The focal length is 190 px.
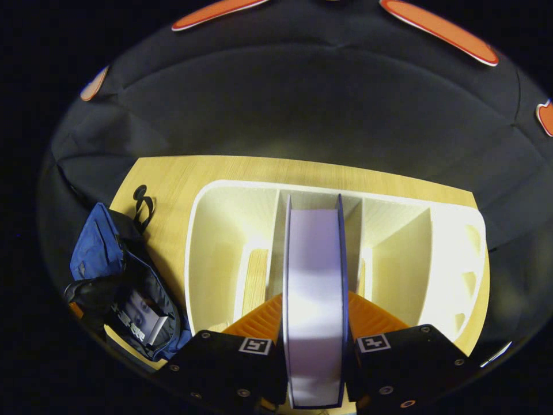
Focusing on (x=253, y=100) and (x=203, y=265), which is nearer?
(x=203, y=265)

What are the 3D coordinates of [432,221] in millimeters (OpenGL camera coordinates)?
(140, -13, -121)

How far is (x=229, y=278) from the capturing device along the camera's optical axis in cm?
26.2

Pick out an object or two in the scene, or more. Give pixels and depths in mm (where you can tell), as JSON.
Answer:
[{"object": "white bookshelf", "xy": [457, 253]}, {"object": "book", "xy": [314, 288], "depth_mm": 110}]

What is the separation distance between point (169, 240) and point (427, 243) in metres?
0.434

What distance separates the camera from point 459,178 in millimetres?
254

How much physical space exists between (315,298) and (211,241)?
0.487 feet

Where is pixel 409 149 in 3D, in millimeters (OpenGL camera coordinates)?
(228, 121, -246)

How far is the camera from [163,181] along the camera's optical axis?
422mm

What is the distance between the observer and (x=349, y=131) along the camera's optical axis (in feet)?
0.834

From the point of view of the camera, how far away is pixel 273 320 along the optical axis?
96 mm

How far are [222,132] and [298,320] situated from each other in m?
0.362

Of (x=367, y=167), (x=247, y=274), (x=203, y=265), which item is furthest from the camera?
(x=367, y=167)

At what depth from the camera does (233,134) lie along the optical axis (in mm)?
334

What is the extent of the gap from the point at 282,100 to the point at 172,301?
424 mm

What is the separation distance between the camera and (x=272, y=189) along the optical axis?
0.165 metres

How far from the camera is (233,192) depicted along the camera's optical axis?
181 mm

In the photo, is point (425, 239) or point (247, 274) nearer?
point (425, 239)
